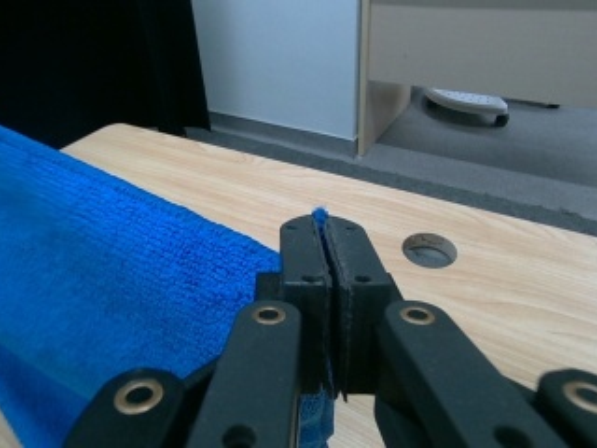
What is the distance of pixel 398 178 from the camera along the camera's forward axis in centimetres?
153.9

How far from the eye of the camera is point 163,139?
0.609 m

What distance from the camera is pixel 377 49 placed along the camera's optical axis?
142.1 centimetres

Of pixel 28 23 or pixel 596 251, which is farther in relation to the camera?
pixel 28 23

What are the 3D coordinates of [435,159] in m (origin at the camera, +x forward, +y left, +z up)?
(1.632, -0.543, 0.256)

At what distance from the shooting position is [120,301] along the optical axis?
0.143 metres

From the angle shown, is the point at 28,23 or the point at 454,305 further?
the point at 28,23

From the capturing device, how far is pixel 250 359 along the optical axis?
5.9 centimetres

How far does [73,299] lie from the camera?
15.6 centimetres

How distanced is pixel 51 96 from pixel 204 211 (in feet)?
4.016

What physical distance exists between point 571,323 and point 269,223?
0.912 feet

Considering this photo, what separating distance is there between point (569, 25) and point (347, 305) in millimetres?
1383

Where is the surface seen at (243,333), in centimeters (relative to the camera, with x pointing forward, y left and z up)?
(6.4, 0.9, -1.7)

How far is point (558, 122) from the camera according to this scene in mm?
1792

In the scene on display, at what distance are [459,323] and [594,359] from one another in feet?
0.292

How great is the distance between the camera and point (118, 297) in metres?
0.143

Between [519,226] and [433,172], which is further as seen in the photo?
[433,172]

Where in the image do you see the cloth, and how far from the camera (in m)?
(47, 271), 0.159 m
